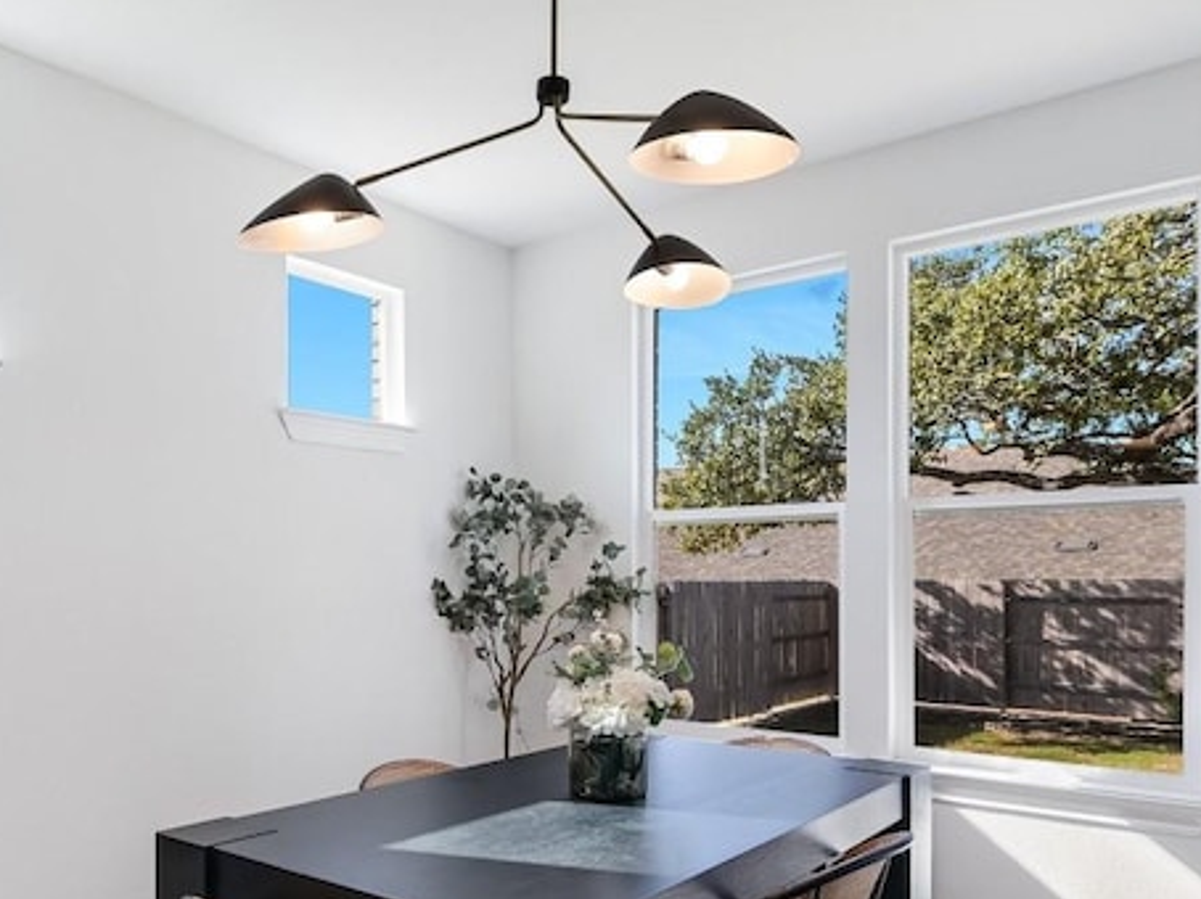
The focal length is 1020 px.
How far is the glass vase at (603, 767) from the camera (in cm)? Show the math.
Edges: (568, 767), (646, 767)
Actual size ≈ 17.9 cm
Size in the image = 646 − 568 = 78 px
Depth = focal length × actual size / size in the image = 1020 × 17.9 / 78 = 234.1 cm
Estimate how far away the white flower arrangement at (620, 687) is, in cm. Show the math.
Edges: (548, 700), (693, 699)
Actual size ≈ 33.1 cm
Size in the image = √((693 − 548)² + (700 − 699)²) = 145 px
Depth = focal length × actual size / size in the image = 1020 × 33.1 / 145 = 232.8 cm
